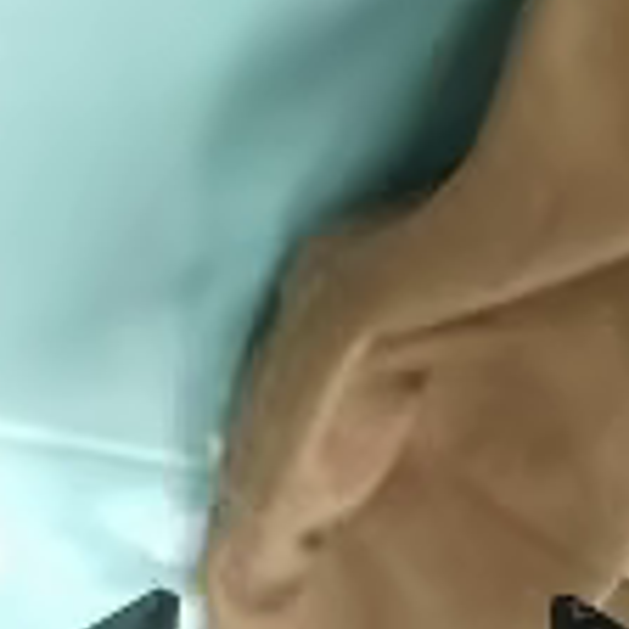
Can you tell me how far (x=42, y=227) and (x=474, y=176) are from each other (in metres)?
0.087

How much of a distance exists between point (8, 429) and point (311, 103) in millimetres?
66

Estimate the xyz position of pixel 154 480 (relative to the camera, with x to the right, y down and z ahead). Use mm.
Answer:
(-27, 28, 228)

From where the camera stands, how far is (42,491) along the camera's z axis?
8.23 inches

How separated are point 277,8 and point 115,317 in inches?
1.97

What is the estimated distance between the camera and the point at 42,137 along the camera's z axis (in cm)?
17.5

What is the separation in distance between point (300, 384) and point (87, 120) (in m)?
0.073

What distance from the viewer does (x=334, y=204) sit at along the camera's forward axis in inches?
8.79

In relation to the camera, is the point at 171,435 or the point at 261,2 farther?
the point at 171,435

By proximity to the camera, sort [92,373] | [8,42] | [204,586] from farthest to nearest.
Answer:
[204,586], [92,373], [8,42]

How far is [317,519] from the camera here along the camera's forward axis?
0.882ft

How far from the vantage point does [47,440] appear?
0.204 m

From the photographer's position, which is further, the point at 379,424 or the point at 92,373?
the point at 379,424

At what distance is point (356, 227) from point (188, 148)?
4.4 centimetres

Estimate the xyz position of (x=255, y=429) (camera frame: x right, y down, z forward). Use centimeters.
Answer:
(-1.0, 2.0, 23.7)

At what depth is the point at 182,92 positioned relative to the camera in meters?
0.188

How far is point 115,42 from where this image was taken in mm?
176

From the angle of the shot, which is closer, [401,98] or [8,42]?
[8,42]

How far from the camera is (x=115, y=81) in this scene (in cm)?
17.9

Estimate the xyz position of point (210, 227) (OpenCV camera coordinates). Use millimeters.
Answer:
(-15, -13, 205)

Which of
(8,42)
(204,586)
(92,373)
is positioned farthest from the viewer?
(204,586)

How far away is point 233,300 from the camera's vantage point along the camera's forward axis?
0.218 meters

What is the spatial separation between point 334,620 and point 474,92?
124 mm
